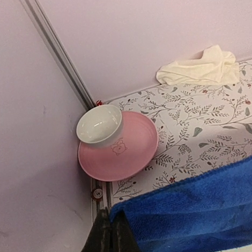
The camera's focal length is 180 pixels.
Prompt: Judge whether the white bowl seen at (x=99, y=123) lies more than 0.7 m away from the camera.
Options: No | Yes
Response: No

Prompt: Need the camera-distance difference: the pink plate seen at (x=120, y=150) minus the spot at (x=44, y=150).
Options: 0.28 m | 0.13 m
Response: 0.13 m

Prompt: The spot at (x=18, y=49) or the spot at (x=92, y=157): which one is nearer the camera?
Options: the spot at (x=92, y=157) | the spot at (x=18, y=49)
Response: the spot at (x=18, y=49)

Prompt: Compare the depth of the spot at (x=62, y=87) and the spot at (x=17, y=90). Which is farther?
Options: the spot at (x=62, y=87) | the spot at (x=17, y=90)
Response: the spot at (x=62, y=87)

Prompt: What is the Euclidean distance between the pink plate seen at (x=120, y=150) and the white bowl seen at (x=99, y=123)?
Options: 0.39 m | 0.19 m | 0.82 m | 0.09 m
Response: 0.09 m

Prompt: What's the camera's distance to the spot at (x=142, y=153)?
Options: 0.41 m | 0.25 m
Response: 0.41 m

Prompt: Tell me the distance from the viewpoint to the spot at (x=200, y=61).
Options: 4.26 m | 2.05 m | 0.99 m | 0.48 m
Response: 0.48 m

